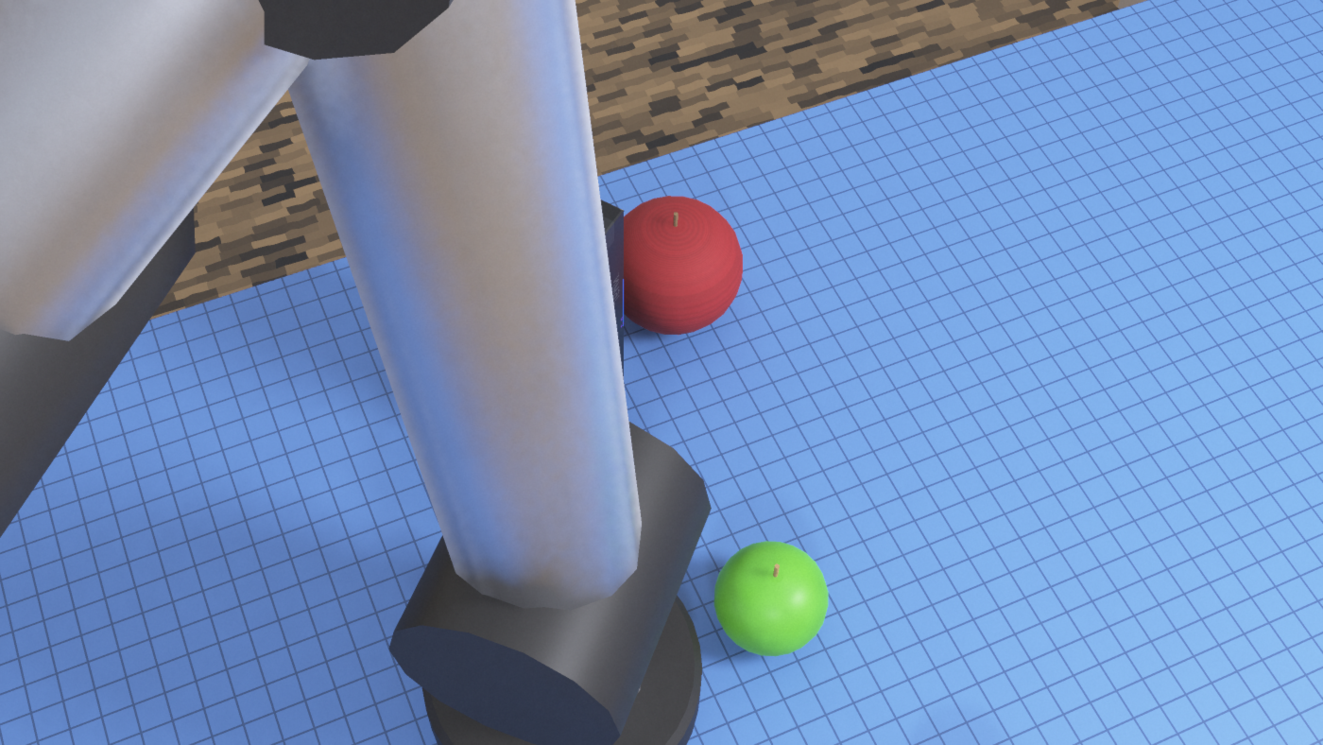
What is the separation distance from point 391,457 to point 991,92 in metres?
0.480

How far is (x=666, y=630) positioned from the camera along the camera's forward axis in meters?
0.789

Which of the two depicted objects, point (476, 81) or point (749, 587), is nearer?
point (476, 81)

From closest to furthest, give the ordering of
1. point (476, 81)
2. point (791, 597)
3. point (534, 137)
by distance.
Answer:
point (476, 81) → point (534, 137) → point (791, 597)

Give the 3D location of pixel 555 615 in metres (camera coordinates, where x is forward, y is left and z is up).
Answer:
(0.630, 0.044, -0.099)

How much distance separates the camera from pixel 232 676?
0.807 meters

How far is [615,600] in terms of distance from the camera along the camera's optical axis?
2.120ft

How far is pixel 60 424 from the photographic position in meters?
0.425

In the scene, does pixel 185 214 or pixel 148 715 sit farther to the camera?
pixel 148 715

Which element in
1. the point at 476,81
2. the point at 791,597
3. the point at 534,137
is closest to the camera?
the point at 476,81

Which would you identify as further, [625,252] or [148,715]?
[625,252]

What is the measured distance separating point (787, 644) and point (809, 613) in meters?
0.020

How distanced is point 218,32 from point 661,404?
57.2cm

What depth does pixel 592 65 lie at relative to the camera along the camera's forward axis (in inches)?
91.84

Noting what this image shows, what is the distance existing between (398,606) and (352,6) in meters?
0.540

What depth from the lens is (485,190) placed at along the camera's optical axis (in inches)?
16.70

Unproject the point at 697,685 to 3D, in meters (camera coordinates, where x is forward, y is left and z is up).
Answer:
(0.775, -0.018, -0.158)

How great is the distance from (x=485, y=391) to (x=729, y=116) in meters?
1.829

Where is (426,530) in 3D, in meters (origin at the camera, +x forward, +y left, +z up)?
(0.857, 0.131, -0.088)

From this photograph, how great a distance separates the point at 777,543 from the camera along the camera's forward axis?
2.642ft

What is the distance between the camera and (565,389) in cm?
51.6

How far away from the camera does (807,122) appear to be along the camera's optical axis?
1031 mm

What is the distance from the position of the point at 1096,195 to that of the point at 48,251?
0.762 m
